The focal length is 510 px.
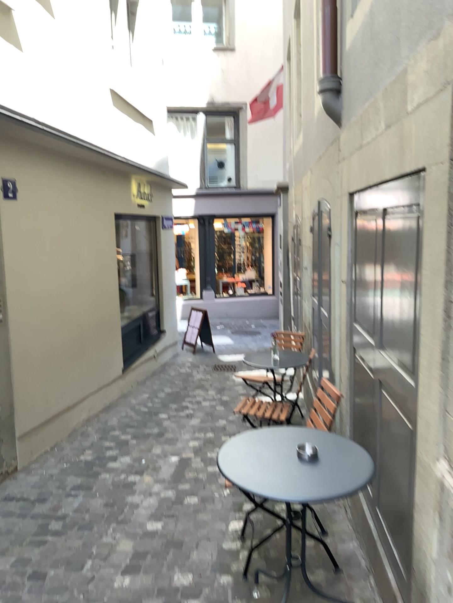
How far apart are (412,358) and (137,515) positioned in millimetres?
2164

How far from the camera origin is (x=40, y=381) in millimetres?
4094

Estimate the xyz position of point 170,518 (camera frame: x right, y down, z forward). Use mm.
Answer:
(-348, 1323, 3057)

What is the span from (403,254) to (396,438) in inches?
27.7

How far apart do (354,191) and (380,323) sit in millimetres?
767

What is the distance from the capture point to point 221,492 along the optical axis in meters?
3.37

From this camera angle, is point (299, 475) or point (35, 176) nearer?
point (299, 475)

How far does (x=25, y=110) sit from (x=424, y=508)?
3.69 meters

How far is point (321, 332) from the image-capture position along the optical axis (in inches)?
181

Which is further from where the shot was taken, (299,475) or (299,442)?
(299,442)

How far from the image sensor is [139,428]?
4801 mm

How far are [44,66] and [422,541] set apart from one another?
4.36 meters

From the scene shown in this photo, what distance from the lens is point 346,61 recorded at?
269 centimetres

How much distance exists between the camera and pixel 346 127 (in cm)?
275

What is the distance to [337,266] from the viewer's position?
3.10m

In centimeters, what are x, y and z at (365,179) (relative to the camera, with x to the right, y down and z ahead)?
(63, -55, 231)

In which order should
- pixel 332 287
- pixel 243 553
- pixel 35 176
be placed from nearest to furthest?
1. pixel 243 553
2. pixel 332 287
3. pixel 35 176

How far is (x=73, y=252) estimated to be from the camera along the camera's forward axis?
4781 mm

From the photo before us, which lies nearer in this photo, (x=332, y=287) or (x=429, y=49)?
(x=429, y=49)

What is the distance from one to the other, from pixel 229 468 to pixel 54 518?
1765 mm

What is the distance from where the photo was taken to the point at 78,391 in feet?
15.9

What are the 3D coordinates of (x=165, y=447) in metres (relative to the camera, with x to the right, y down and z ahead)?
(-0.53, 1.26, 4.30)

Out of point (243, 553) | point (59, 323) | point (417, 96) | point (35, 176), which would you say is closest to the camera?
point (417, 96)
